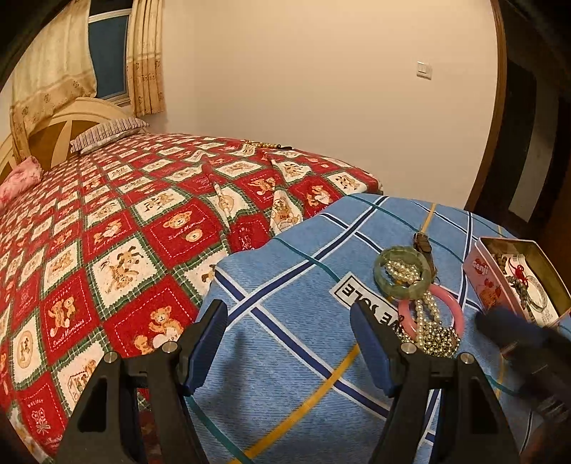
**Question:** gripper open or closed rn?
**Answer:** The gripper is open.

**Question:** Camera-to-teddy-bear quilt at x=106, y=232 range (millimeters)?
**Answer:** About 233 mm

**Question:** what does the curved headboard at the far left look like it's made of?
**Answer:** It looks like it's made of wood.

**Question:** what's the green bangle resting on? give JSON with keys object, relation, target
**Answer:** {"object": "green bangle", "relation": "on", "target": "blue plaid cloth"}

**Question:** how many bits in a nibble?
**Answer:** Four bits

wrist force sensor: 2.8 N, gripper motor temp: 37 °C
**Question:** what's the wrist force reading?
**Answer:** The wrist force sensor reads 2.8 N.

